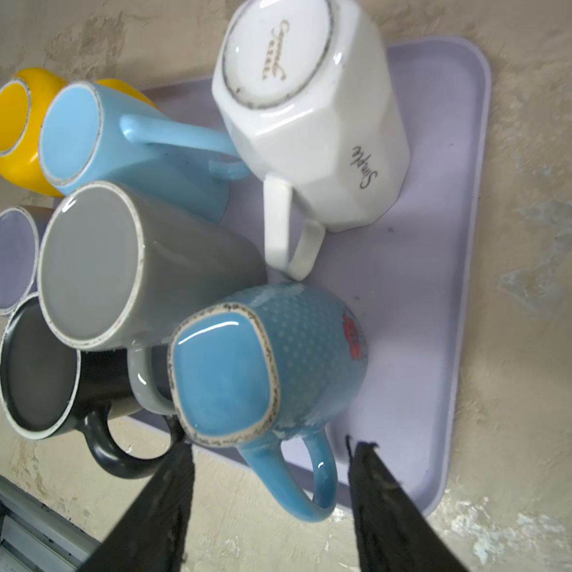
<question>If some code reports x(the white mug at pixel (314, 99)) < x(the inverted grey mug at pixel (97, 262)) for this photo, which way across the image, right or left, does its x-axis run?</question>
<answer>Left.</answer>
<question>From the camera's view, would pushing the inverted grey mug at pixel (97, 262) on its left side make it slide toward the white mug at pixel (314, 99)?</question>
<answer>Yes.</answer>
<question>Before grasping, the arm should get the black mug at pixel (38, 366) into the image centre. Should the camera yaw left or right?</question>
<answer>Left.</answer>
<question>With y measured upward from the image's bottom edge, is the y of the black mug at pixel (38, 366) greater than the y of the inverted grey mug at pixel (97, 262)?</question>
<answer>No.</answer>
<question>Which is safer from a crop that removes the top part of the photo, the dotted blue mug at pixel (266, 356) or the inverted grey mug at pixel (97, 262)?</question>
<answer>The dotted blue mug.</answer>
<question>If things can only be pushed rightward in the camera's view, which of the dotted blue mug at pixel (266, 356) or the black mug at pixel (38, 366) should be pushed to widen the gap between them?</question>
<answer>The dotted blue mug.</answer>
